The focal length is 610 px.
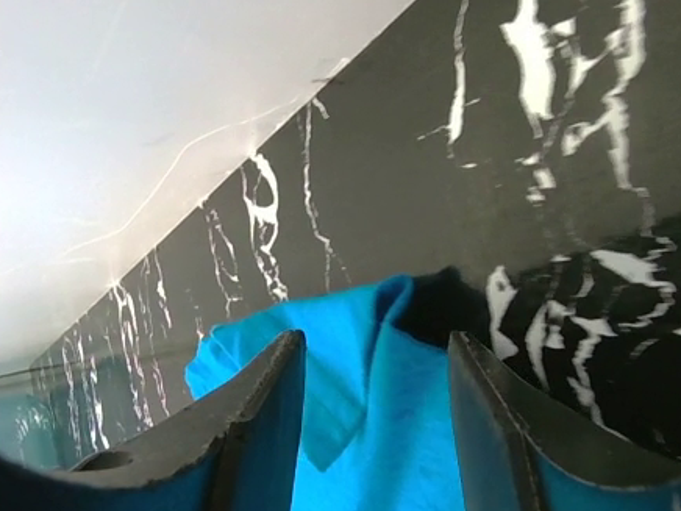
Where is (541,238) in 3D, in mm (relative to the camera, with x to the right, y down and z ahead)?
(42, -4, 127)

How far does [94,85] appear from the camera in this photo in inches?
6.13

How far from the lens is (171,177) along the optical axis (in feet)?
0.778

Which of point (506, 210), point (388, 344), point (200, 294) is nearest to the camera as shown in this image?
point (506, 210)

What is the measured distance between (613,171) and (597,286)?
0.023 meters

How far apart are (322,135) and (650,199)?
0.108 metres

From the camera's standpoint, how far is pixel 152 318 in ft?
1.170

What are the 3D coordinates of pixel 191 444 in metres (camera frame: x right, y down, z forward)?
(-0.019, 0.025, 0.081)

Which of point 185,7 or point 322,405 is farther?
point 322,405

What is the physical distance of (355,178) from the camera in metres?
0.179

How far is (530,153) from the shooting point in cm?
12.7

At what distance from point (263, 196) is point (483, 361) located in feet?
0.429

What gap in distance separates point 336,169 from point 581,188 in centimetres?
8.6

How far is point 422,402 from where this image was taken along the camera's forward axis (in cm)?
16.0

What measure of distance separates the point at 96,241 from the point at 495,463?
0.840ft

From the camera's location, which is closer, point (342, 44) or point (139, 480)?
point (139, 480)

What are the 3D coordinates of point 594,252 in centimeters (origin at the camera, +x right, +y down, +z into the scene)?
(5.0, -0.1, 11.7)

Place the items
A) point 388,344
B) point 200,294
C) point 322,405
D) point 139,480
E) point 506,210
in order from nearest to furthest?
1. point 139,480
2. point 506,210
3. point 388,344
4. point 322,405
5. point 200,294

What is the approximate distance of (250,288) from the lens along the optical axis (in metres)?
0.245

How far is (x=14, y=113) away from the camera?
16.0cm

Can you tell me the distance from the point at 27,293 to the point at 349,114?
279 millimetres

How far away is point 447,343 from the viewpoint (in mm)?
154
